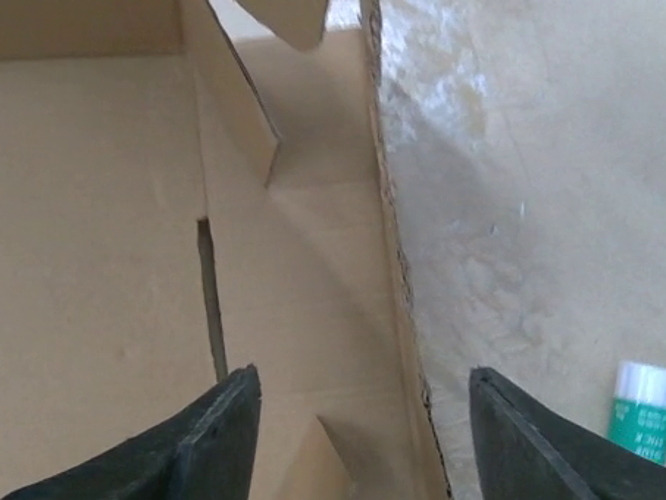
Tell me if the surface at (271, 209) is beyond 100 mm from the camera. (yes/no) yes
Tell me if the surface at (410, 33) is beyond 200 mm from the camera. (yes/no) yes
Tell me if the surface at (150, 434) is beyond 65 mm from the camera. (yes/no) yes
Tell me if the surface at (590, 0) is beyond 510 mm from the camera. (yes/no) no
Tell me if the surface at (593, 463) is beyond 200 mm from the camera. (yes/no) no
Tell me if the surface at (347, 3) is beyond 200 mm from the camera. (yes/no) yes
